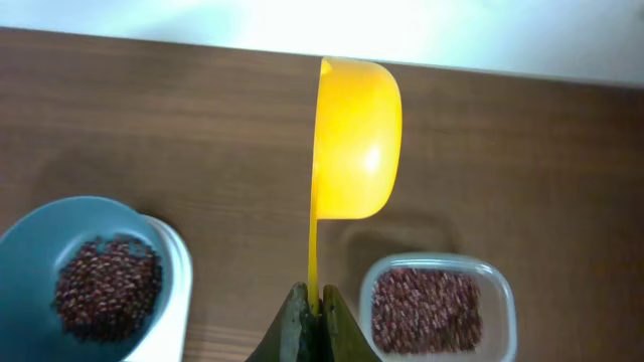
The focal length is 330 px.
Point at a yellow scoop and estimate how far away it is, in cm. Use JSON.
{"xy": [349, 192], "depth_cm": 10.8}
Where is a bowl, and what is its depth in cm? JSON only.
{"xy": [486, 278], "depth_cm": 35.8}
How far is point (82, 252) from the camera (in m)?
0.363
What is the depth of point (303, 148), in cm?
45.4
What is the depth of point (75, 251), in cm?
36.2
